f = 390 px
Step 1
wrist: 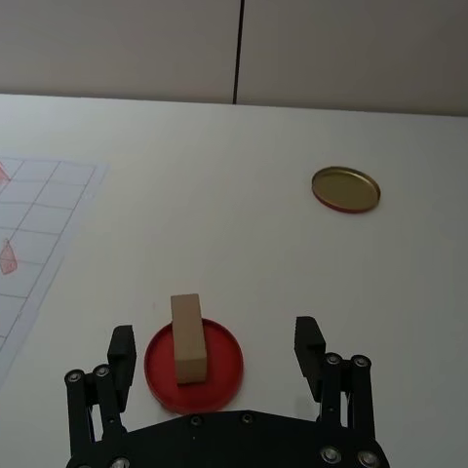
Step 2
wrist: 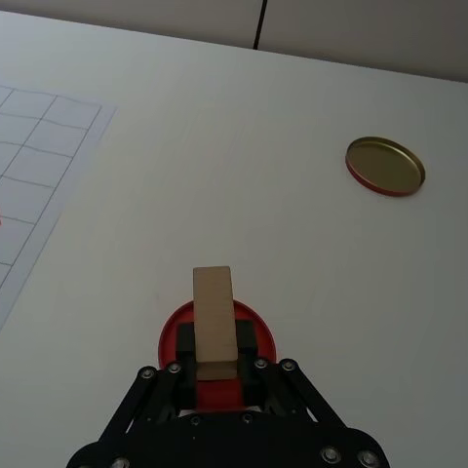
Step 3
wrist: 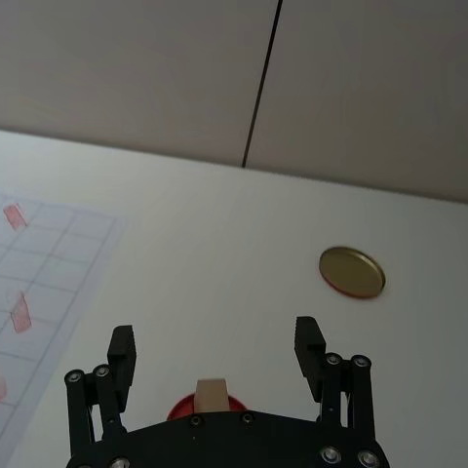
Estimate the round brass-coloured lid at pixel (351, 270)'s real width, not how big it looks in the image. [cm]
6.5
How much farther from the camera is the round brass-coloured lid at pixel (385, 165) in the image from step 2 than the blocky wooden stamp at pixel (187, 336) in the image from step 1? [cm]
8.6
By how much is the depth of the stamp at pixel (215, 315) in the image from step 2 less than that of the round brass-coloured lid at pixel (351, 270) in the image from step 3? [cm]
20.4
